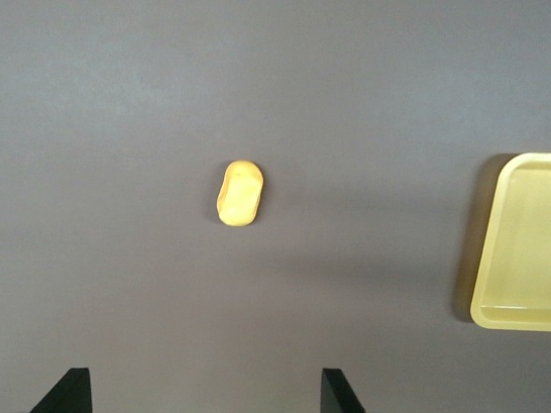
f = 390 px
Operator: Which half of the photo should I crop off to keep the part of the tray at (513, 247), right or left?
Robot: left
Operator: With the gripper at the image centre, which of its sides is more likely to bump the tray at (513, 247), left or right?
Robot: right
